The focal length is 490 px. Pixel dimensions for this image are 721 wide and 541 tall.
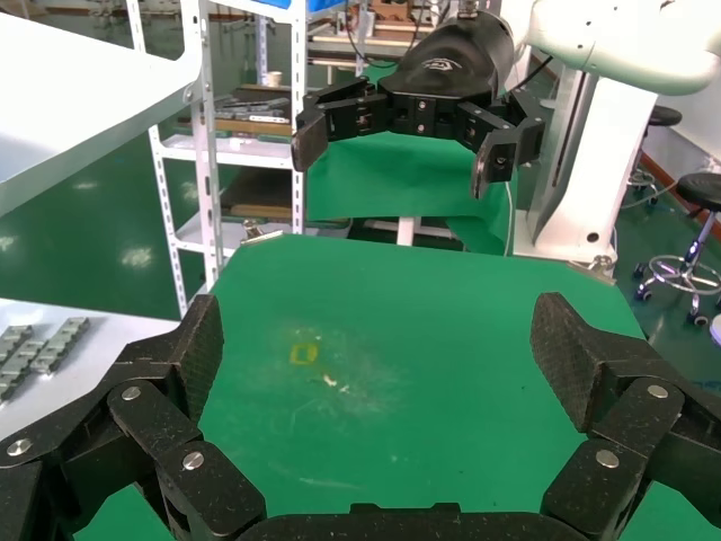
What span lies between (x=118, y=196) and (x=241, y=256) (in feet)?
7.819

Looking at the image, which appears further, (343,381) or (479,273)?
(479,273)

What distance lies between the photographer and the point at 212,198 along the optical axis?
0.655m

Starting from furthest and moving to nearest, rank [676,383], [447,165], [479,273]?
[447,165] > [479,273] > [676,383]

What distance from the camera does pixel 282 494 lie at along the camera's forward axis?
17.00 inches

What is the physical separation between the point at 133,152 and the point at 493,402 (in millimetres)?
3389

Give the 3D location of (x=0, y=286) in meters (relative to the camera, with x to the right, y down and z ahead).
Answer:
(-1.554, 0.070, 2.038)

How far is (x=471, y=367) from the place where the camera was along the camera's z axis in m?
0.589

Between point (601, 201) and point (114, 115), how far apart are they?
6.236 ft

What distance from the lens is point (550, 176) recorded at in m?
1.980

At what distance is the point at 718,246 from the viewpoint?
282.5 cm

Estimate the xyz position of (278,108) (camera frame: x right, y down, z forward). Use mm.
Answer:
(-272, -537, 1623)

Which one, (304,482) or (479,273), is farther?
(479,273)

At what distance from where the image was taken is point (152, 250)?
7.698 ft

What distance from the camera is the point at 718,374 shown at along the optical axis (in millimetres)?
1963

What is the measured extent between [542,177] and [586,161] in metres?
0.218

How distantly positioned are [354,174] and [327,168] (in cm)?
8.0

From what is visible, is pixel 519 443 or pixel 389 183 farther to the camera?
pixel 389 183

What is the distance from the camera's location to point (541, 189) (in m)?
2.100

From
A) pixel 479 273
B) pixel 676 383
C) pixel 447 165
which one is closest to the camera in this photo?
pixel 676 383

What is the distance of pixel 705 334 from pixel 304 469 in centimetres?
231.4

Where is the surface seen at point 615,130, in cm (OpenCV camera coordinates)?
(92.9, -51.2, 182.1)

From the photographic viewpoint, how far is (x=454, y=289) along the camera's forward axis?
725 mm
